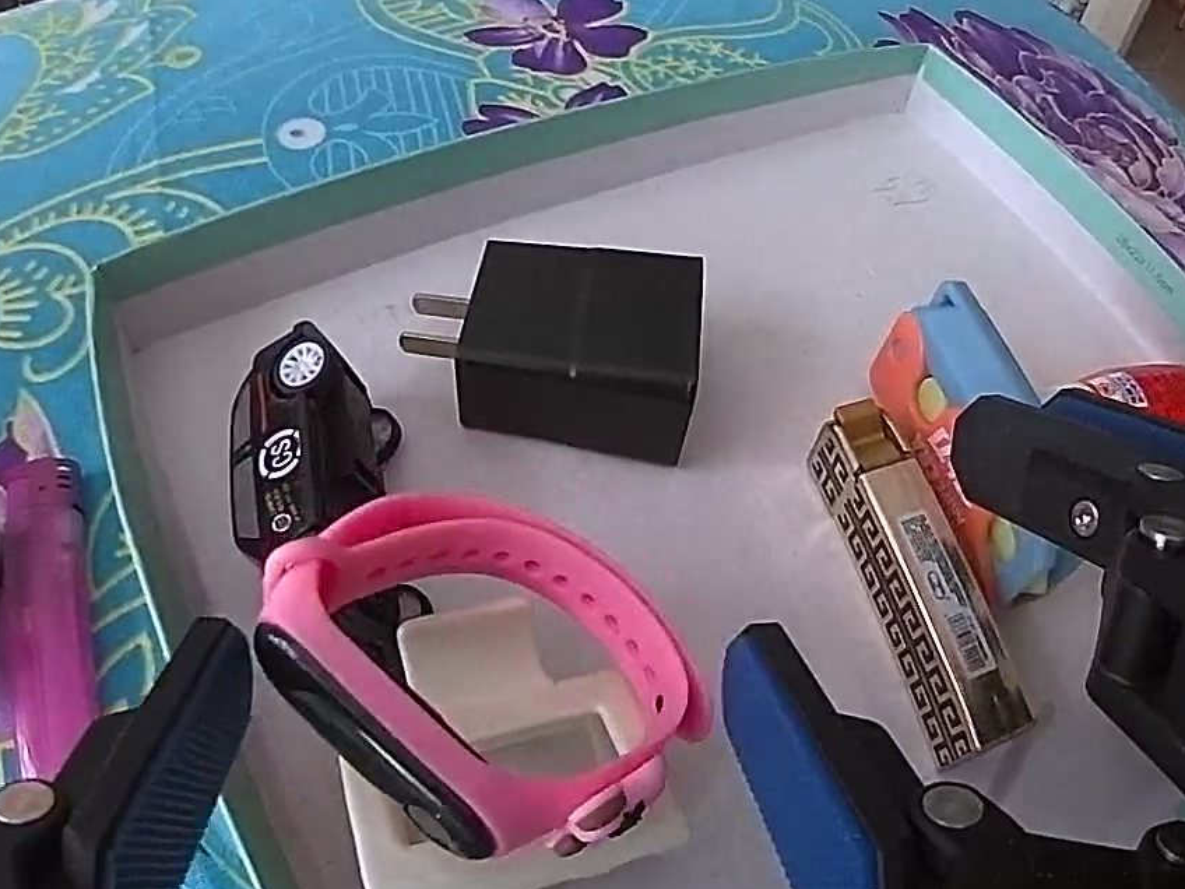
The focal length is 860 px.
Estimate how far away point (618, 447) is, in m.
0.188
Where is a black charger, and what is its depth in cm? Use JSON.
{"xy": [584, 350], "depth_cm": 17.5}
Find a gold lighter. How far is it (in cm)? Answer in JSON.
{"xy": [920, 587], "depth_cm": 15.2}
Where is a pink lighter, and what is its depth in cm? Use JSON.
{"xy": [46, 608], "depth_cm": 16.3}
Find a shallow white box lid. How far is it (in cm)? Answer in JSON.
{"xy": [913, 91], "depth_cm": 28.0}
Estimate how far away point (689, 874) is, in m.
0.140
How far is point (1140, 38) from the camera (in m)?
1.439
